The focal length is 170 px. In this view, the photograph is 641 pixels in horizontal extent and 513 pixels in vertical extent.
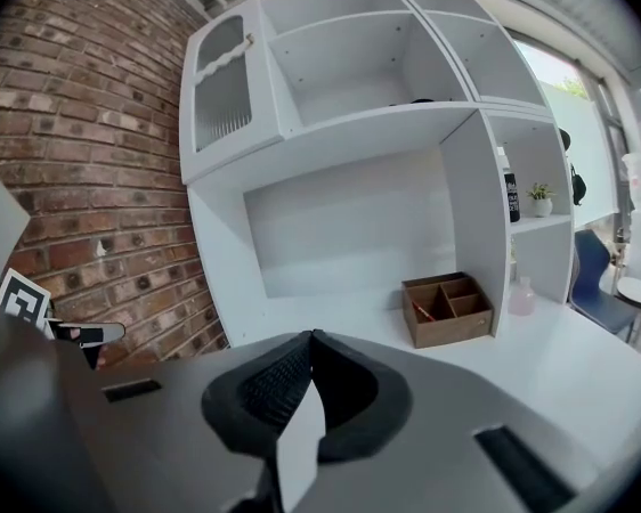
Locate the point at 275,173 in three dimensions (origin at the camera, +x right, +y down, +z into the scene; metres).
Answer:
(-0.134, -0.245, 0.467)

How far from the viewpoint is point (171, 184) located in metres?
0.41

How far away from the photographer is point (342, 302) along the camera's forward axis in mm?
576

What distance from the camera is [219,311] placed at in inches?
16.65

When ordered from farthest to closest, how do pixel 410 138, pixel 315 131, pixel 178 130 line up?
pixel 178 130 → pixel 410 138 → pixel 315 131

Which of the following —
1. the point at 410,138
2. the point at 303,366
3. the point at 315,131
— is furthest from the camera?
the point at 410,138

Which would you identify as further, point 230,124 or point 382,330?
point 382,330

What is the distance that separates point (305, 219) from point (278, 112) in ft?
1.31

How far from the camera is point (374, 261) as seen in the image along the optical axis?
630 millimetres

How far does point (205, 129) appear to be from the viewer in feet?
1.01

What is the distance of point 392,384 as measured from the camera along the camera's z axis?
5.5 centimetres

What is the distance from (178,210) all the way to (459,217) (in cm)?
85.4

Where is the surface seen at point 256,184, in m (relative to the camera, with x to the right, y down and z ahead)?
(-0.214, -0.240, 0.521)

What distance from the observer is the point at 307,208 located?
63.0 centimetres

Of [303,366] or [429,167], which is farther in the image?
[429,167]

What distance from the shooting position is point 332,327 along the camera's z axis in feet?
1.69

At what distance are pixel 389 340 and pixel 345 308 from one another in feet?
0.64

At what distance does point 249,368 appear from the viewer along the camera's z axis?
0.07 metres

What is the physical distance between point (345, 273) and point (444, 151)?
530 millimetres

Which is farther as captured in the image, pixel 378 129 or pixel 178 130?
pixel 178 130

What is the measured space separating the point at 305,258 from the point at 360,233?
23.7 cm

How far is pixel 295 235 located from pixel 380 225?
1.052 ft

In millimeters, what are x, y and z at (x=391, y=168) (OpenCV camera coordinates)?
(254, -310, 540)
